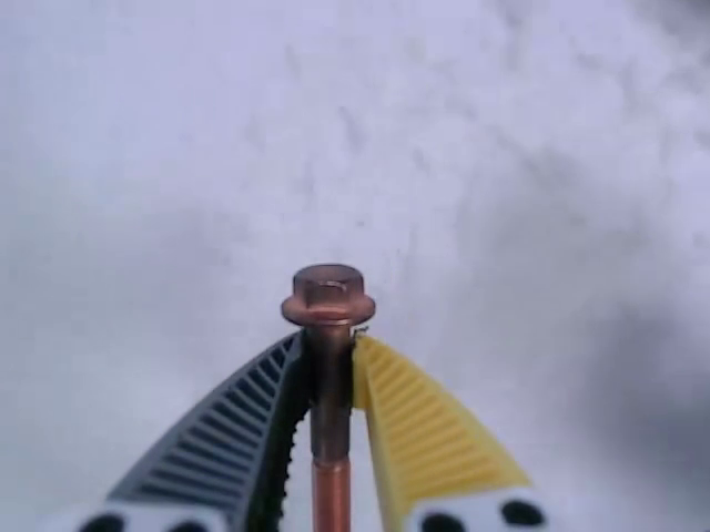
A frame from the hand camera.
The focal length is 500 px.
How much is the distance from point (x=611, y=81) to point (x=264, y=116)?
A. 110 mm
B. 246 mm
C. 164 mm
A. 110 mm
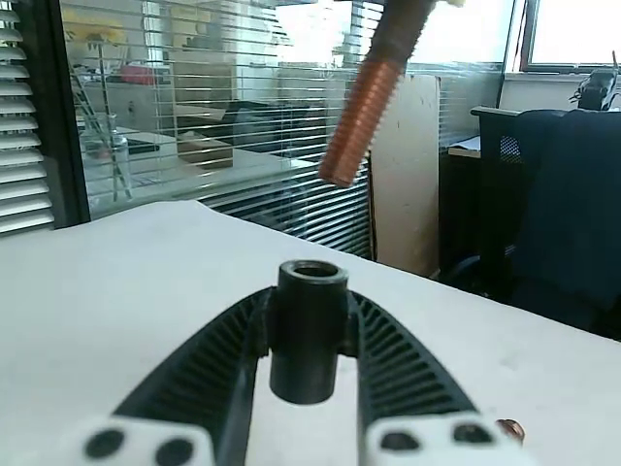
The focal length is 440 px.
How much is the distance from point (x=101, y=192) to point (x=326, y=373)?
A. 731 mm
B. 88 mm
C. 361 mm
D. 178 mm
A. 731 mm
